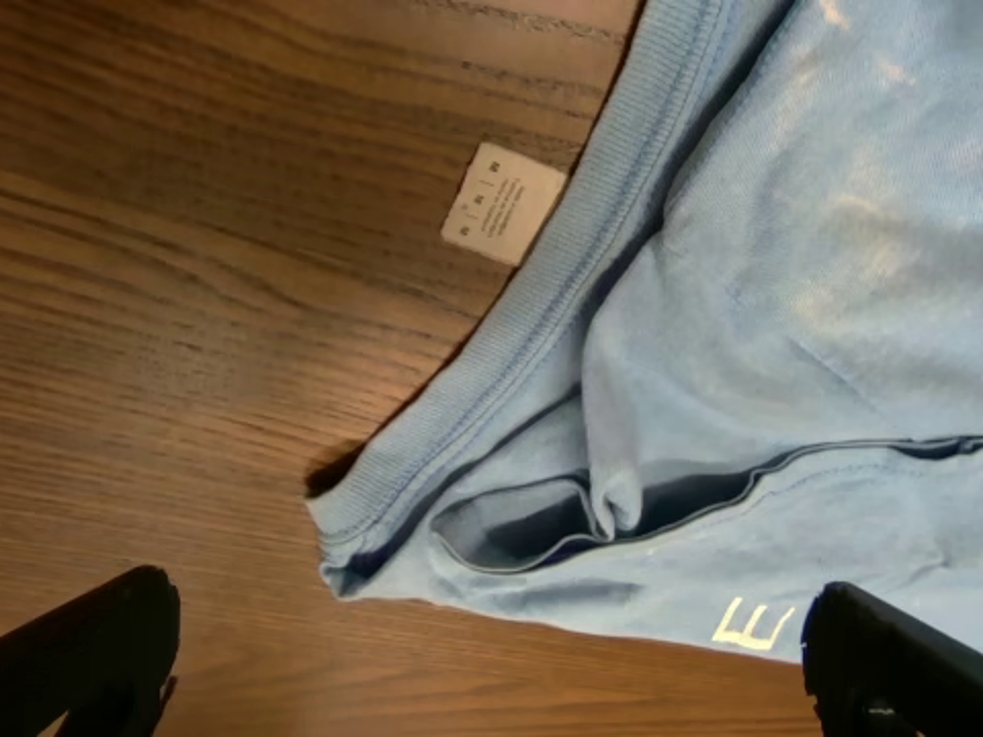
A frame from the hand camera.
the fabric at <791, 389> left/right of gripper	Right
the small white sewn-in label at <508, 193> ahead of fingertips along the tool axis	9 cm
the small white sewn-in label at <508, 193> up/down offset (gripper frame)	4 cm up
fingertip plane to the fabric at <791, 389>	10 cm
